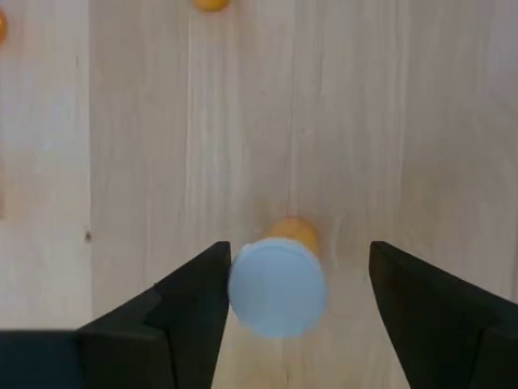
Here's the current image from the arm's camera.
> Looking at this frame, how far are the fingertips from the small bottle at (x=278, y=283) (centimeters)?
~1.9 centimeters
